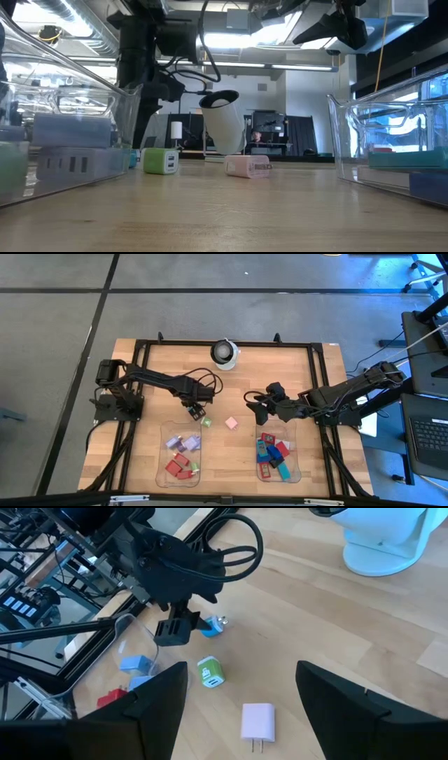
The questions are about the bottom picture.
Input: Measured side to side, is the green plug block at (210,672) larger than 49mm? (yes/no)
Output: No.
Input: distance from camera to the green plug block at (210,672) in millimetres? Leave out the unit.
Output: 361
